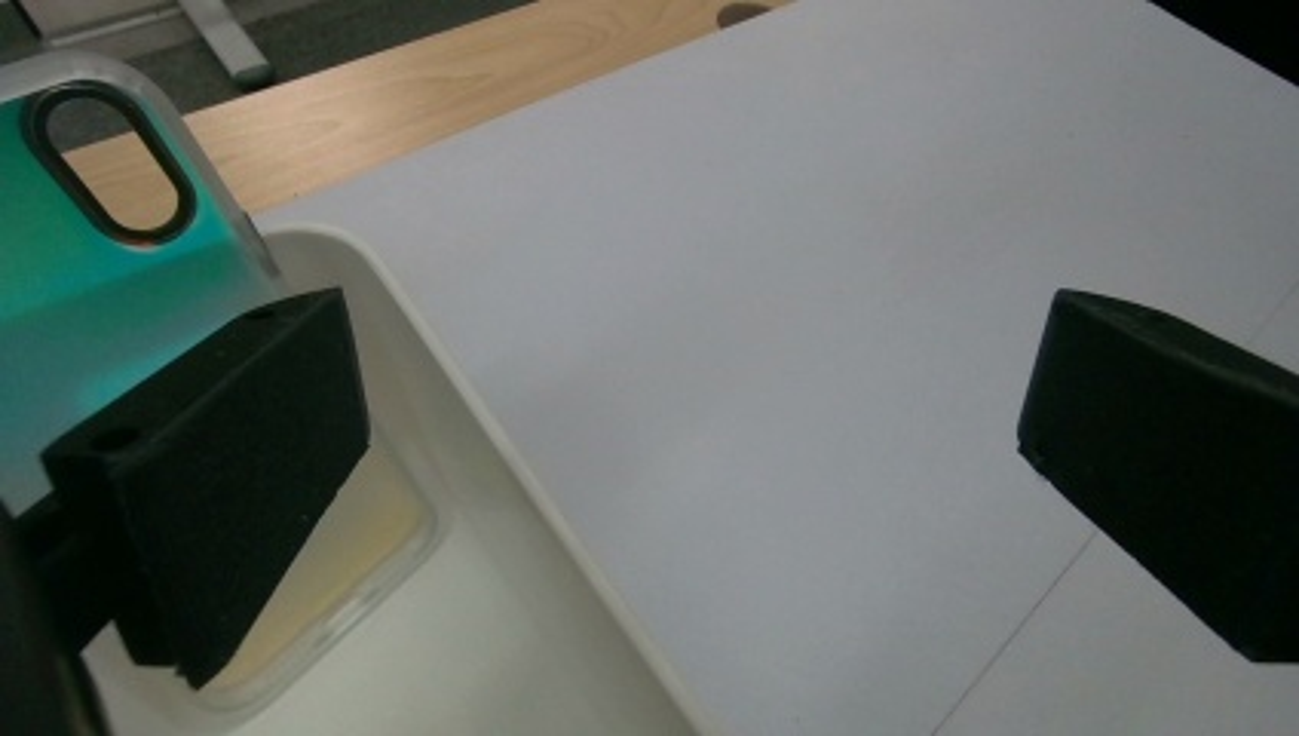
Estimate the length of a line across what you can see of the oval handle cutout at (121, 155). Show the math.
Real size ≈ 1.9 cm
Opposite edges: (68, 194), (155, 131)
Size in pixels = √((155 - 68)² + (194 - 131)²) = 107 px
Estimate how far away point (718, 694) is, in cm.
19.7
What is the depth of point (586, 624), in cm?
14.0
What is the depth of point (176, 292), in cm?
14.1
